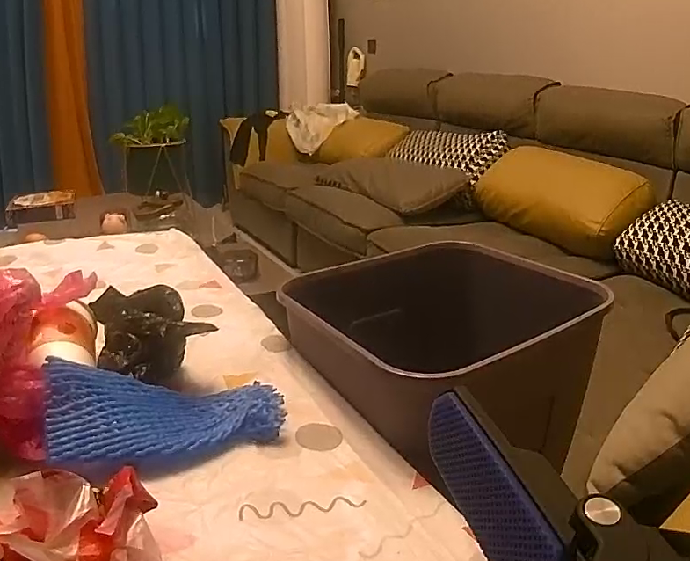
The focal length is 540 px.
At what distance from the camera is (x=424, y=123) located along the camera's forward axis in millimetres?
2629

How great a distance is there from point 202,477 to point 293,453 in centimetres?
6.2

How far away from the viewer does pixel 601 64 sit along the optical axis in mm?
1882

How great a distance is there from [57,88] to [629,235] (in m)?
3.06

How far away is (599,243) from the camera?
4.948 feet

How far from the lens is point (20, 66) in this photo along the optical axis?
8.675 ft

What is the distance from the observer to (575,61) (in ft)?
6.53

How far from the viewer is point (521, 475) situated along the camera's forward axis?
8.6 cm

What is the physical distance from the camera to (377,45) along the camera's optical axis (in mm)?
3174

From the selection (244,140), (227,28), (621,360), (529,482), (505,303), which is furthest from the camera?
(227,28)

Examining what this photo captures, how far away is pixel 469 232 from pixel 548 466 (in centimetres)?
174.7

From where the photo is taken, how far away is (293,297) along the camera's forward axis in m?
0.50

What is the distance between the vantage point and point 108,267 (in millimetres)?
629

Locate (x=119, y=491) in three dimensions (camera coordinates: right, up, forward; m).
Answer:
(-0.099, -0.100, 0.223)

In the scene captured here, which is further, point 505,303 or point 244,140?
point 244,140

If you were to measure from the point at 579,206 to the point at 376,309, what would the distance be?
1.27m

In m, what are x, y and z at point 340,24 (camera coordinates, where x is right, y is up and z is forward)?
(0.041, 1.732, 3.443)

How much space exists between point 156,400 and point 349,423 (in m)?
0.14

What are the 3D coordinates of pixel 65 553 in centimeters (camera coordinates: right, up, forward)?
(-11.1, -12.0, 18.8)

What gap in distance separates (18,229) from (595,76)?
2240 millimetres

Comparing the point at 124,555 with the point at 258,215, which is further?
the point at 258,215

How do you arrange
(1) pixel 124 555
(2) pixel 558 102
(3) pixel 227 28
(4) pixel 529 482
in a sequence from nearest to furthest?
(4) pixel 529 482 → (1) pixel 124 555 → (2) pixel 558 102 → (3) pixel 227 28

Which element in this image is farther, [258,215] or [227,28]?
[227,28]
